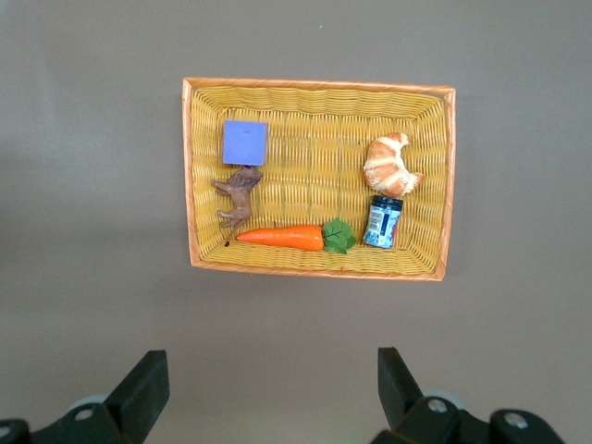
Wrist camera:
The photo places the spot at (11, 273) at a depth of 0.63m.
Checking the spot at (516, 389) against the spot at (435, 121), the farther from the camera turns out to be the spot at (516, 389).
The photo places the spot at (511, 178) at a depth of 0.57m.
The camera sees the spot at (45, 142) at a depth of 0.60m.
The z-distance from the camera to the spot at (484, 330) is 0.61m.
